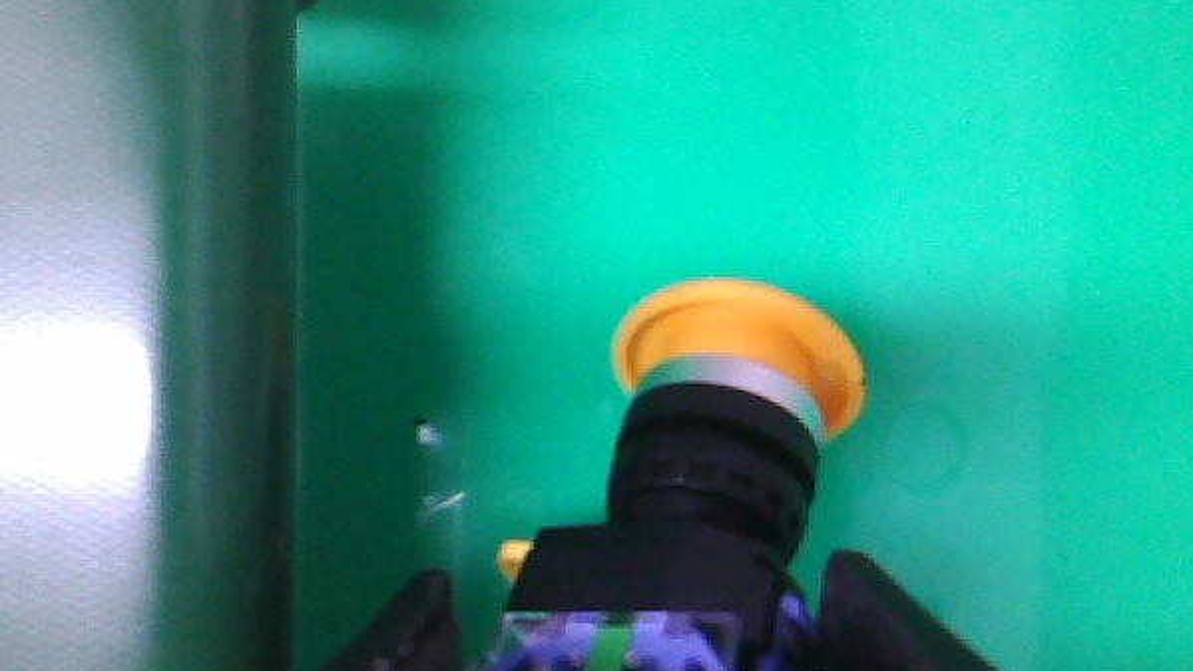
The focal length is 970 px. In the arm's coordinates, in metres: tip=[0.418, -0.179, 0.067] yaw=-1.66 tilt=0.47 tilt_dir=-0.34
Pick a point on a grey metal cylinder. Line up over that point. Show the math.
Grey metal cylinder: at (142, 395)
Where the gripper would land: (650, 638)
Error right in the image ≈ -0.054 m
Error up in the image ≈ 0.030 m
Image right, in the arm's axes = (cos(yaw), sin(yaw)) = (cos(-1.66), sin(-1.66)) = (-0.089, -0.996)
Image up, in the arm's axes = (-sin(yaw), cos(yaw)) = (0.996, -0.089)
Move = error right · image right + error up · image up = -0.054 · (-0.089, -0.996) + 0.030 · (0.996, -0.089) = (0.035, 0.051) m
New position = tip + move = (0.418, -0.179) + (0.035, 0.051) = (0.453, -0.128) m
Distance to move = √(0.035² + 0.051²) = 0.062 m
Lined up already (within 0.02 m)? 0.062 ≥ 0.02, so no
